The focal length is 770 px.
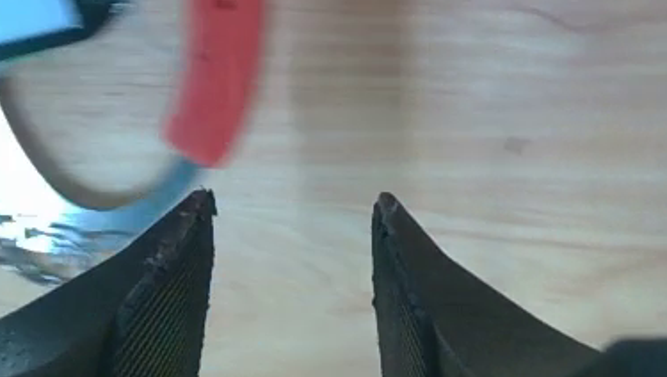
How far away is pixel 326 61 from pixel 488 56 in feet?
0.13

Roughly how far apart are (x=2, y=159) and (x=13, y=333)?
0.12 meters

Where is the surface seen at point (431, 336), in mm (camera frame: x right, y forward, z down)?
(10, 81, 15)

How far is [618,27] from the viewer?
175 millimetres

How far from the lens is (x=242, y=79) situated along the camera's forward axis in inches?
7.05

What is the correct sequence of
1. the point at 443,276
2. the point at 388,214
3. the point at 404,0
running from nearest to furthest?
the point at 443,276 < the point at 388,214 < the point at 404,0

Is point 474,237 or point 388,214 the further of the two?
point 474,237

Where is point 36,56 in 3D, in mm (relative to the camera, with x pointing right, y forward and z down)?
(-72, 183, -32)

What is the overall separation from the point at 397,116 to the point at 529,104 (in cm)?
3.2

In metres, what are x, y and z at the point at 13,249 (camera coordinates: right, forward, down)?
(-0.086, 0.205, 0.016)

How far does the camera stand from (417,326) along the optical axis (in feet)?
0.28

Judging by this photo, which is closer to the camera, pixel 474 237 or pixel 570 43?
pixel 570 43

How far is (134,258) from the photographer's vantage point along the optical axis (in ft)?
0.36

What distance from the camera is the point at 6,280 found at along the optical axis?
0.21 m

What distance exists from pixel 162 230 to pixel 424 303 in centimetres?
4.9

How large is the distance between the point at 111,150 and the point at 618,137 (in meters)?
0.13

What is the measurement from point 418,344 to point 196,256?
56 mm

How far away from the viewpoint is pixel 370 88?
0.18 metres

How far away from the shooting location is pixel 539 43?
0.581 ft

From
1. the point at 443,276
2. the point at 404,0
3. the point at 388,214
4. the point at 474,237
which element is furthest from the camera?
the point at 474,237

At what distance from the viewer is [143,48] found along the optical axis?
0.594 ft

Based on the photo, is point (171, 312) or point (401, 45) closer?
point (171, 312)

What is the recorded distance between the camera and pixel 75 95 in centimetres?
18.7
